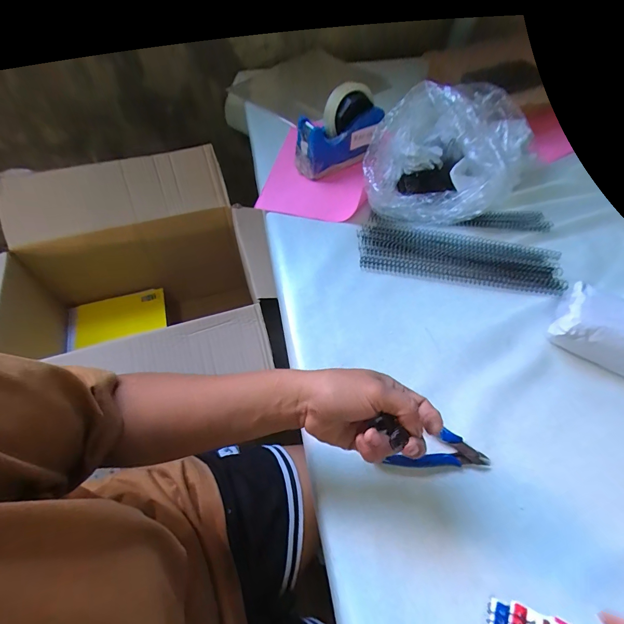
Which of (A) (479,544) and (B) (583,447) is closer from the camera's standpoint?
(A) (479,544)

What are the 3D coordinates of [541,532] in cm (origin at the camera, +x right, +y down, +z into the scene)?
(21.7, 20.8, 31.4)

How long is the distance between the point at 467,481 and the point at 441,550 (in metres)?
0.07

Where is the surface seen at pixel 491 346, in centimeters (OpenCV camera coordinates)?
(22.4, 4.3, 41.3)

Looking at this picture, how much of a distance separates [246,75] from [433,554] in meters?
0.97

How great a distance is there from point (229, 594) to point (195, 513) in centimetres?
9.2

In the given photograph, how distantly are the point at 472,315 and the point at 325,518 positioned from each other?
0.30 meters

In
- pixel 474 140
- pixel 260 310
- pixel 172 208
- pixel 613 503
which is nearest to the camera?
pixel 613 503

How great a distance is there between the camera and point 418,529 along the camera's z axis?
31.4 centimetres

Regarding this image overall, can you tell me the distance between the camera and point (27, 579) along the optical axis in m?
0.16

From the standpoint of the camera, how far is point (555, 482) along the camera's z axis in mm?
338

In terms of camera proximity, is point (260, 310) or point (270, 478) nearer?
point (270, 478)

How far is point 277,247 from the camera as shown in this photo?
50.3cm

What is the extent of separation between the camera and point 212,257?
2.698 ft

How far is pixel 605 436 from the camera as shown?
1.188ft

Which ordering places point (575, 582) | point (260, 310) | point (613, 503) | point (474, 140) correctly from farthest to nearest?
point (260, 310) → point (474, 140) → point (613, 503) → point (575, 582)

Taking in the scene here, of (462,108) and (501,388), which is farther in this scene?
(462,108)

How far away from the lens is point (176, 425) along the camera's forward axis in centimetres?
28.7

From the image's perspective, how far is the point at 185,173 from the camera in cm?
79.6

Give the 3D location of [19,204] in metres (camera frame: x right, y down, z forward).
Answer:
(-0.665, -0.244, 0.755)

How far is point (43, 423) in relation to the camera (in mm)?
223

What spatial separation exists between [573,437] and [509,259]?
0.821ft

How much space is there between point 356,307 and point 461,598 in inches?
12.05
